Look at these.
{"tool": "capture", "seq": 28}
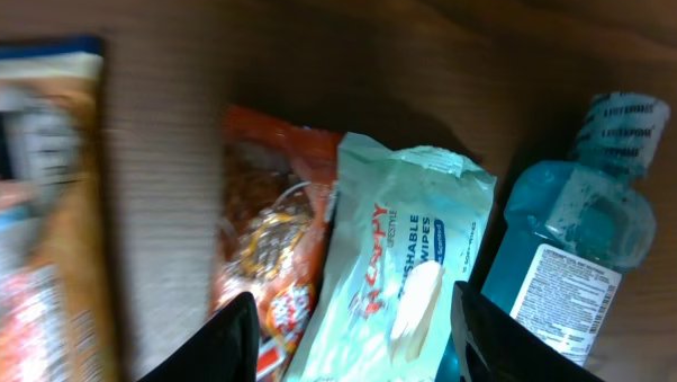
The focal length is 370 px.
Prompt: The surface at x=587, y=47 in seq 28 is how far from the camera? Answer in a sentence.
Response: The surface at x=587, y=47 in seq 28 appears at a camera distance of 18.5cm.

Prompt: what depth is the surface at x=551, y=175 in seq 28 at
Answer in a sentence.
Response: As far as I can tell, the surface at x=551, y=175 in seq 28 is 16.7cm from the camera.

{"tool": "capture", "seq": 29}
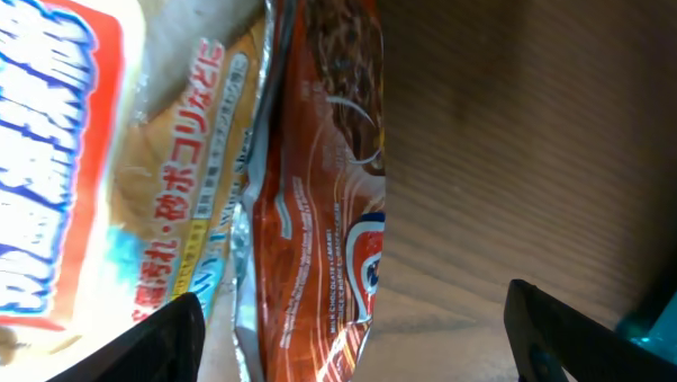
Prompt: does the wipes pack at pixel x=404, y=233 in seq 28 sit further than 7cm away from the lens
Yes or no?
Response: Yes

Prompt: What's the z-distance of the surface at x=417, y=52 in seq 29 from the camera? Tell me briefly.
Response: The surface at x=417, y=52 in seq 29 sits 13.0cm from the camera.

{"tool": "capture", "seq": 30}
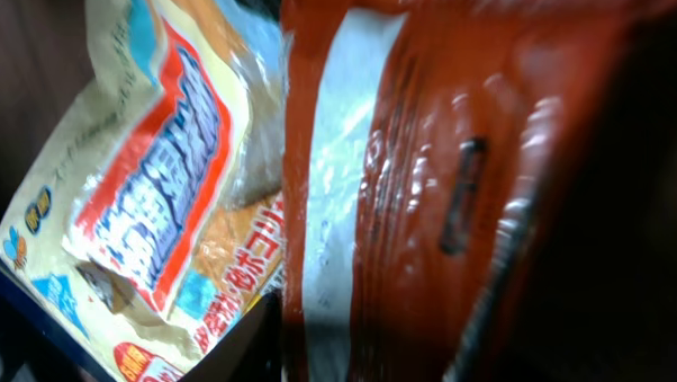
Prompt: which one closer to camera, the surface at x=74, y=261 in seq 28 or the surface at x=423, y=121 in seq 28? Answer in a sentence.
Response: From the camera's viewpoint, the closer of the surface at x=74, y=261 in seq 28 and the surface at x=423, y=121 in seq 28 is the surface at x=74, y=261 in seq 28.

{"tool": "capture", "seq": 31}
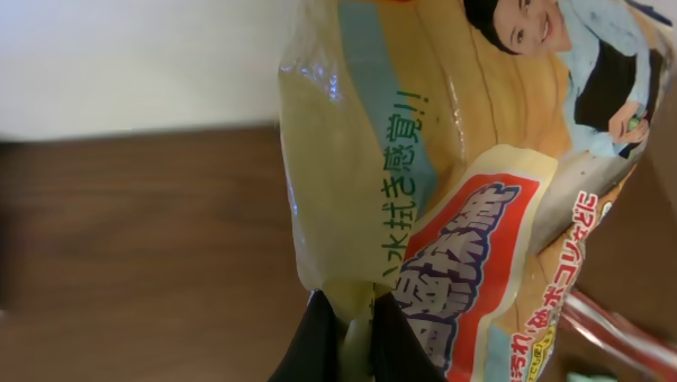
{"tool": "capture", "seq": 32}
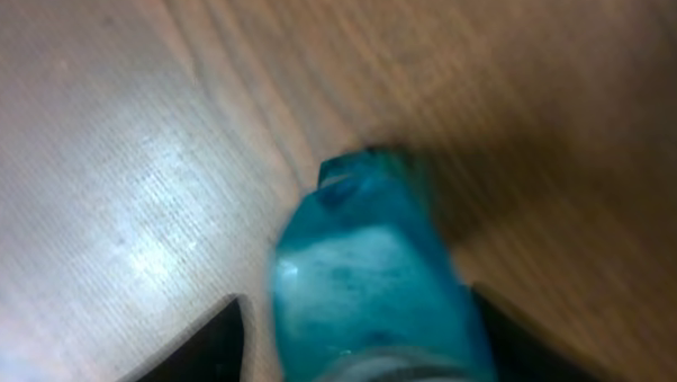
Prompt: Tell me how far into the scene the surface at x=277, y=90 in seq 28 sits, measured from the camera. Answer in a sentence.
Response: From where the picture was taken, the surface at x=277, y=90 in seq 28 is about 14.8cm away.

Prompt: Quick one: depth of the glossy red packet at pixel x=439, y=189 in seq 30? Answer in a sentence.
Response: As far as I can tell, the glossy red packet at pixel x=439, y=189 in seq 30 is 7.0cm from the camera.

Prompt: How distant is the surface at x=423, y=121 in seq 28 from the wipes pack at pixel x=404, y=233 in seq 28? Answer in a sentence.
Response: Between the wipes pack at pixel x=404, y=233 in seq 28 and the surface at x=423, y=121 in seq 28, the distance is 5.6cm.

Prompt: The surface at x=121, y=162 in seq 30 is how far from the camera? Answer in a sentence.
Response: Looking through the camera, the surface at x=121, y=162 in seq 30 is about 11.2cm away.

